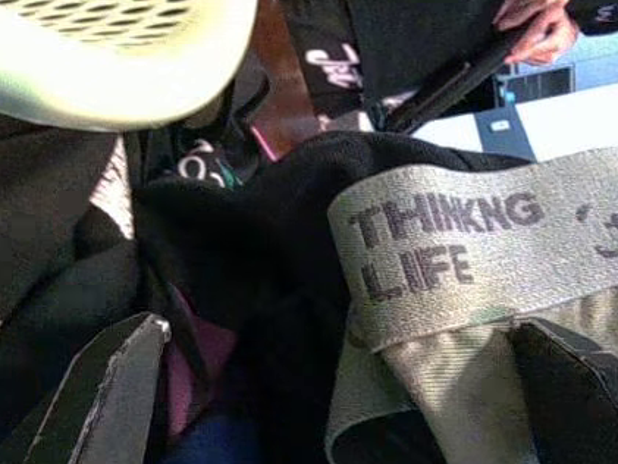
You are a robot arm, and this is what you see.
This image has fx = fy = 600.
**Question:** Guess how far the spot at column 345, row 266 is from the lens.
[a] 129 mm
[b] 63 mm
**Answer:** a

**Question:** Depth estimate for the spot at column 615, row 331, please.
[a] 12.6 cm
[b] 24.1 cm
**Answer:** a

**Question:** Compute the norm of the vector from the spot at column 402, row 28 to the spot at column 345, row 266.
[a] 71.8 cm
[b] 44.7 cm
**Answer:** a

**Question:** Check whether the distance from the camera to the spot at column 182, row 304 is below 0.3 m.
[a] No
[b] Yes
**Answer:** b

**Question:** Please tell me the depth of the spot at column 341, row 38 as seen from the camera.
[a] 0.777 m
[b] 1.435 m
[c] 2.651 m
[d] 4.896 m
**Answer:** a

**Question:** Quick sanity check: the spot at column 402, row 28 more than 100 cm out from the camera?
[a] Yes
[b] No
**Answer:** b

